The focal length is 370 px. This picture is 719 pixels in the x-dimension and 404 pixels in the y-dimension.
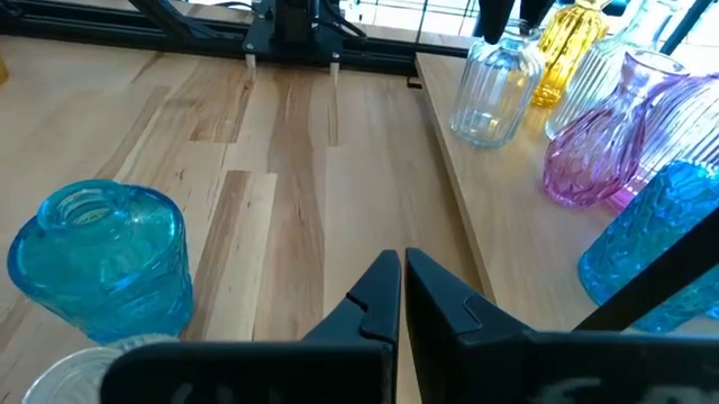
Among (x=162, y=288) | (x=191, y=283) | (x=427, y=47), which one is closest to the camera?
(x=162, y=288)

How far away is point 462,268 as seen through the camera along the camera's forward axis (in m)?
0.29

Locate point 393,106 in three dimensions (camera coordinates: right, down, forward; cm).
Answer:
(3.3, -11.9, 45.0)

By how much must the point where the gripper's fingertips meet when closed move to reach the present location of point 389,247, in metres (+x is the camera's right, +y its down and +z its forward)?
(0.008, 0.017, 0.184)

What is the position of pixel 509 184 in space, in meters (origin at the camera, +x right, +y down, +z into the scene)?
(0.117, -0.015, 0.299)

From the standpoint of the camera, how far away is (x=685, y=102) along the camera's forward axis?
0.23 m

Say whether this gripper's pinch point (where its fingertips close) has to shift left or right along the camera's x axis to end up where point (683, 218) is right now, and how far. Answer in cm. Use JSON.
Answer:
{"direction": "right", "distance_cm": 14.9}

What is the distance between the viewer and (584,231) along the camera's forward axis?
10.63 inches

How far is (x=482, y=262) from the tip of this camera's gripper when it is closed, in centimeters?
14.8

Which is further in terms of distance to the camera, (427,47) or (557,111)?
(427,47)

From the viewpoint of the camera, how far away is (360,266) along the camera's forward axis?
0.904 ft

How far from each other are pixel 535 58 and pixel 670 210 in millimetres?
159

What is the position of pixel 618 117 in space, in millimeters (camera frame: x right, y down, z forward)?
(171, -58, 246)

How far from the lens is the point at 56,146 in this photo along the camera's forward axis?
1.047 feet

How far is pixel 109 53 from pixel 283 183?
32.0cm

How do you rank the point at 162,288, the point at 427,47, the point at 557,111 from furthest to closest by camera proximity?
the point at 427,47 > the point at 557,111 > the point at 162,288

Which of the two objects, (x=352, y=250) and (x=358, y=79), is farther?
(x=358, y=79)

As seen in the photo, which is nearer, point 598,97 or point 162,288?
point 162,288

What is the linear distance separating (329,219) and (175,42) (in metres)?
0.34

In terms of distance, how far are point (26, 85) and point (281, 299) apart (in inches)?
14.65

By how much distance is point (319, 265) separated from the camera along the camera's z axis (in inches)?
10.68

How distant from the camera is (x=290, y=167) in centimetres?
34.3

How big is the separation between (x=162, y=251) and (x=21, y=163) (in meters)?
0.23

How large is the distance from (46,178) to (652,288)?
15.52 inches

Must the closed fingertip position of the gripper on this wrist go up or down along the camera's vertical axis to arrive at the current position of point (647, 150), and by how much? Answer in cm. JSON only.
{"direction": "up", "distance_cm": 5.5}

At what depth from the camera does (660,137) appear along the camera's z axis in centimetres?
24.7

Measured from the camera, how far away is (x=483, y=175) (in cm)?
30.3
